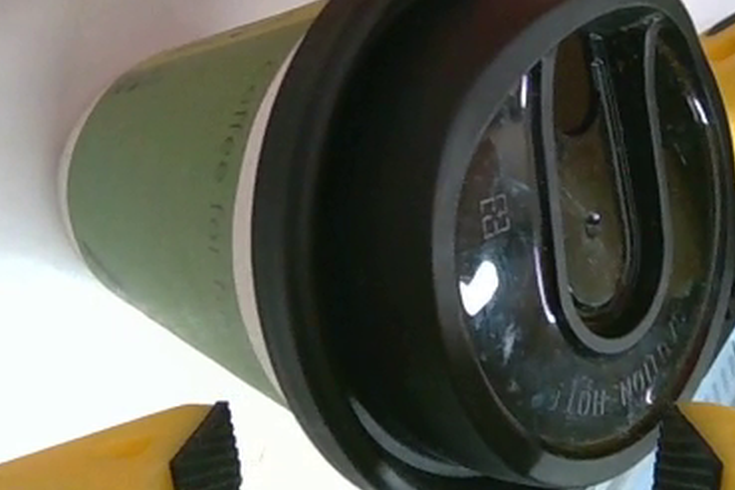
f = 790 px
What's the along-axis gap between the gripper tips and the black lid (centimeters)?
1.4 centimetres
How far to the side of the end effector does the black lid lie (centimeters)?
Right 0.6 centimetres
